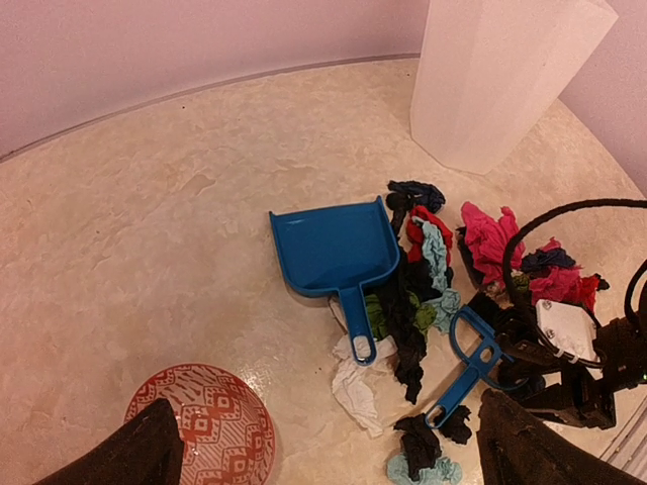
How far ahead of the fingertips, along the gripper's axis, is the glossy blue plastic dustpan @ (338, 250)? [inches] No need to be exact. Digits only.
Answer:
11
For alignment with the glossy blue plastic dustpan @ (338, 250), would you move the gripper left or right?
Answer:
right
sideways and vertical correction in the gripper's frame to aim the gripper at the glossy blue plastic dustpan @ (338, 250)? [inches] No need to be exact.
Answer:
1 to the right, 3 down
